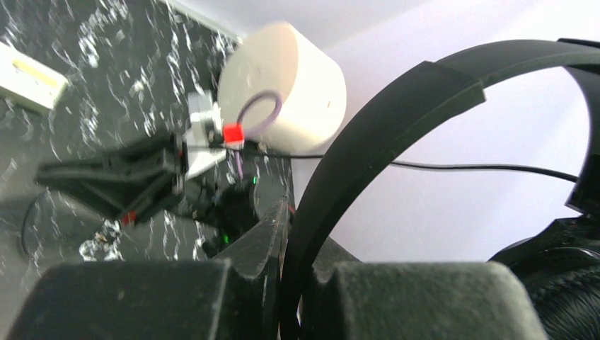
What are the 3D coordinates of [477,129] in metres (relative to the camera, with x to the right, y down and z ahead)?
(0.403, -0.095, 0.668)

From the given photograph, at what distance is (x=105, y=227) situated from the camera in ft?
1.535

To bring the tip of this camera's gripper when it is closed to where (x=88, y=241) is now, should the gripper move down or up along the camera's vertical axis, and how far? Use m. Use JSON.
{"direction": "down", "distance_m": 0.084}

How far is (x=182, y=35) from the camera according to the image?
66.3cm

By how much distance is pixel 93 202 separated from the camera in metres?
0.308

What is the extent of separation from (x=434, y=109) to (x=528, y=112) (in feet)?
2.361

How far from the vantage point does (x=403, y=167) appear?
0.750m

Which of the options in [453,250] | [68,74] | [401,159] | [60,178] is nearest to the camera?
[60,178]

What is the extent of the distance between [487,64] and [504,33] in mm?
769

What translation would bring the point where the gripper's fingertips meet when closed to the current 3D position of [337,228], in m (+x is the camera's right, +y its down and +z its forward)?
(0.120, 0.133, 0.682)

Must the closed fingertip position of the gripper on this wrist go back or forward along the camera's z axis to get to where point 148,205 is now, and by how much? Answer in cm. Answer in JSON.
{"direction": "forward", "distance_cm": 16.4}

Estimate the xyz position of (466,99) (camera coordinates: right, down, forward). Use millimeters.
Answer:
(37, -16, 65)

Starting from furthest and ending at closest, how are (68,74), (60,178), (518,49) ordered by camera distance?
(68,74) > (60,178) > (518,49)

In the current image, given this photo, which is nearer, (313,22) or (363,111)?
(363,111)

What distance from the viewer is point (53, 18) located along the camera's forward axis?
1.518 feet

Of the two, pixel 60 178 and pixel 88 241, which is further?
pixel 88 241

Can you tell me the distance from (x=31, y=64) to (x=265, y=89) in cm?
35.2

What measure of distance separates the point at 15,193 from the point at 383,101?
1.625 ft

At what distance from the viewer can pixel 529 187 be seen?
0.601 m

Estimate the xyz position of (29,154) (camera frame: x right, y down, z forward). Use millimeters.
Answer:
(-359, -26, 409)

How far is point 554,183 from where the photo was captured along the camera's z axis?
0.577m

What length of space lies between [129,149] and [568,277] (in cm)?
34.0

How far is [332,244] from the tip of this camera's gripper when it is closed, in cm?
5.6

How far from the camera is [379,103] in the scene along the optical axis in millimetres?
81

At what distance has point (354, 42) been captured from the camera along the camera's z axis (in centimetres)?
86.9

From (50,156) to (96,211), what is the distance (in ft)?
0.619

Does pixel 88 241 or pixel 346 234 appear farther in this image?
pixel 346 234
